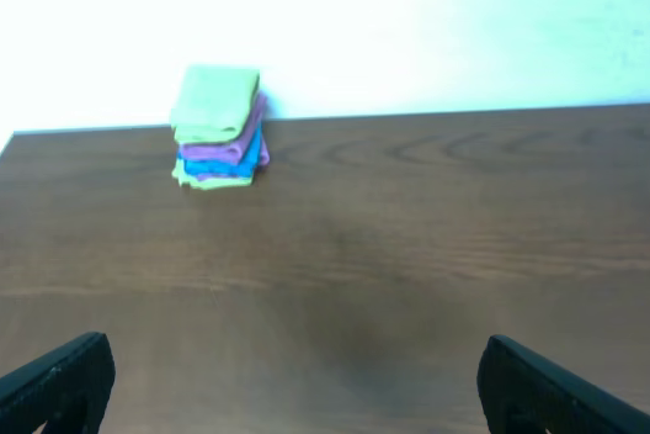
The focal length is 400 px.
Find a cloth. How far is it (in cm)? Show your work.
Position in the image: (211, 109)
Endpoints: (177, 102), (250, 109)
Apparent size = √((250 - 177)² + (109 - 102)²) = 73 px
Physical size ≈ 10.7 cm
Distance from the camera = focal length × physical size / apparent size = 400 × 10.7 / 73 = 58.6 cm
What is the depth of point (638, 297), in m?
0.50
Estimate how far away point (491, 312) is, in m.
0.50
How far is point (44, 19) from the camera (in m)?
0.64
